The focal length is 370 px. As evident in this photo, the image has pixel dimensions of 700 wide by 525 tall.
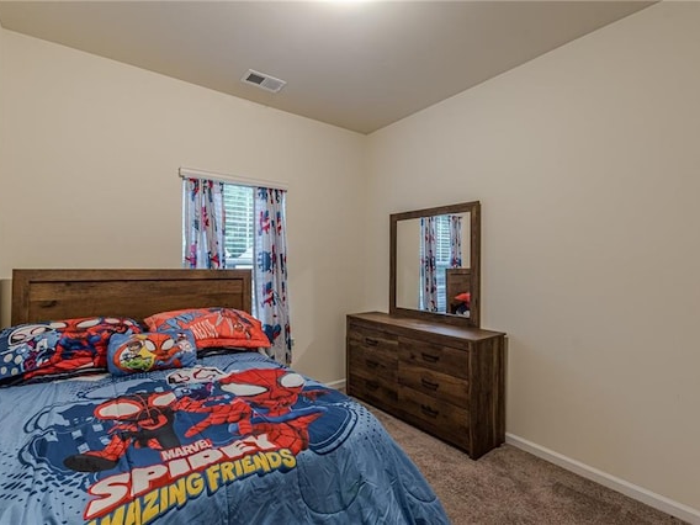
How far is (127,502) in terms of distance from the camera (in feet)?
2.99

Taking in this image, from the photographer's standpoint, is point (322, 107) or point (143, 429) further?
point (322, 107)

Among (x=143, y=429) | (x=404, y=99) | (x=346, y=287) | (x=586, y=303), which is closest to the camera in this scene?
(x=143, y=429)

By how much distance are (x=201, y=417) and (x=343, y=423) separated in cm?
53

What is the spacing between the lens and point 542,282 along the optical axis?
7.90ft

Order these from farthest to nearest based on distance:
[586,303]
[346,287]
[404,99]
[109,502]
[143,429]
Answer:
[346,287]
[404,99]
[586,303]
[143,429]
[109,502]

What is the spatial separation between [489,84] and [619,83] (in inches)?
34.5

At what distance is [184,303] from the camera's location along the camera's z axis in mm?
2739

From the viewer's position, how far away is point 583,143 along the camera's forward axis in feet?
7.24

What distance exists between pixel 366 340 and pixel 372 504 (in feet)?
6.76

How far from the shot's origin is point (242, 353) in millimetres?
2441

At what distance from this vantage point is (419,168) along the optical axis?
3.31m

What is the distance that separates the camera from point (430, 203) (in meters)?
3.19

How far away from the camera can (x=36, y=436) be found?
126cm

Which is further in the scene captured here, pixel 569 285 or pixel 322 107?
pixel 322 107

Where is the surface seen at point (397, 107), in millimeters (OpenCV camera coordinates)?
(418, -1352, 3223)

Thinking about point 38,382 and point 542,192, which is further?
point 542,192

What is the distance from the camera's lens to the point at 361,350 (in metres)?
3.30

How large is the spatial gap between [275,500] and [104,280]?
2065mm

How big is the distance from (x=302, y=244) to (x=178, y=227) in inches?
42.3

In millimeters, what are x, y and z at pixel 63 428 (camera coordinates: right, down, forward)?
(-1001, 580, 1313)

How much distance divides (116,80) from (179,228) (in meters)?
1.07

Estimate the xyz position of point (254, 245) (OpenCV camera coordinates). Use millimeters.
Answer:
(-817, -142, 3192)
